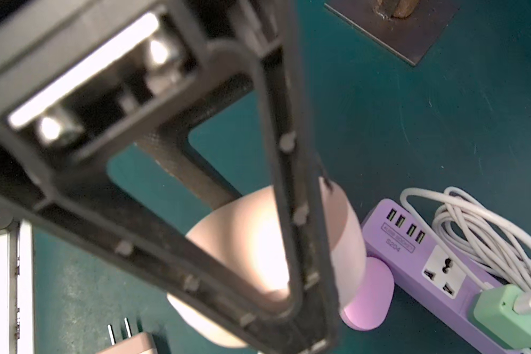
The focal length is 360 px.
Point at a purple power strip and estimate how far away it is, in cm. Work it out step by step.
Pixel: (431, 277)
Opposite edges: (425, 306), (467, 256)
Size in pixels = sqrt((467 - 425)^2 + (306 - 256)^2) = 65 px
Real size: about 5.7 cm
Depth = focal length * real size / size in pixels = 360 * 5.7 / 65 = 31.6 cm
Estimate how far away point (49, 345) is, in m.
0.29
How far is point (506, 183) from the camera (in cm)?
40.3
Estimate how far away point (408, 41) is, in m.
0.47
